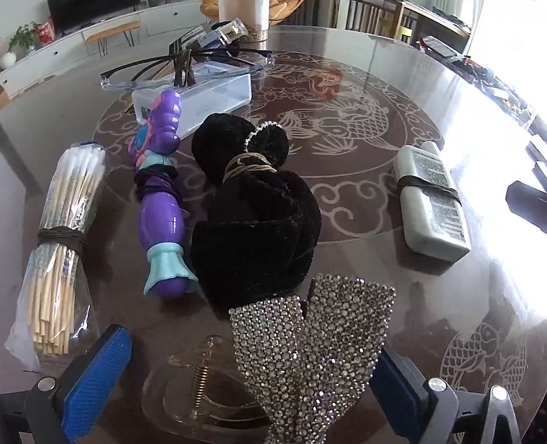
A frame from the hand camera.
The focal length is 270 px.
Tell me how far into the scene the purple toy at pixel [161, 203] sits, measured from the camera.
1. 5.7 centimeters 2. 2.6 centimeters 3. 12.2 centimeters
3
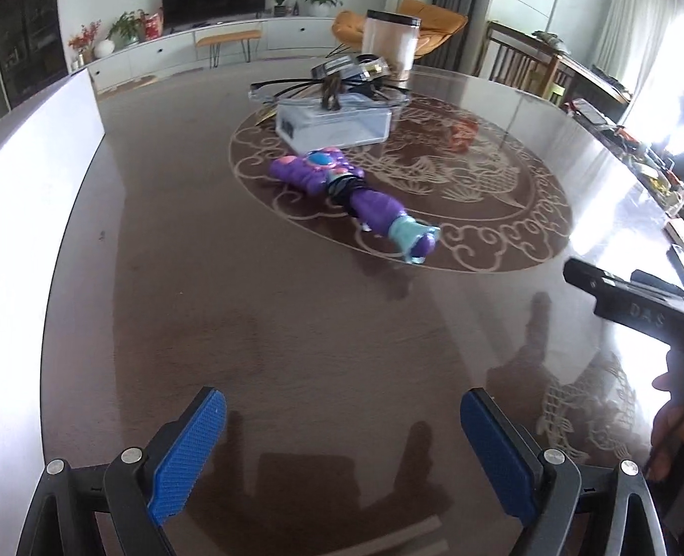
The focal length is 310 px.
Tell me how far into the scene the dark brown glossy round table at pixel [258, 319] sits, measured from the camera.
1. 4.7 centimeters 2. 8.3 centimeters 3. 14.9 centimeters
3
